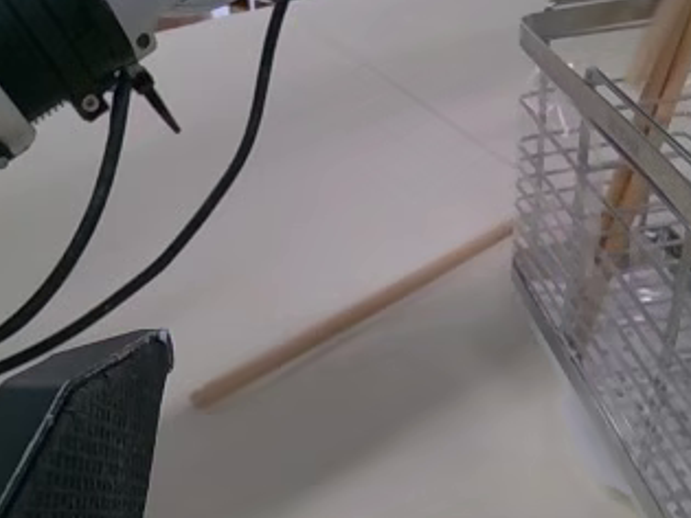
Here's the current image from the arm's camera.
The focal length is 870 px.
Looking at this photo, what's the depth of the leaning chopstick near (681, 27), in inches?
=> Approx. 13.2 inches.
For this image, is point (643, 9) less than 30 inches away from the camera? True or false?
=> True.
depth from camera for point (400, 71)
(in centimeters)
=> Approx. 64.2 centimeters.
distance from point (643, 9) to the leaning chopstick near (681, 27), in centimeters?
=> Approx. 1.6 centimeters.
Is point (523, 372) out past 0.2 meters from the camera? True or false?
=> True.
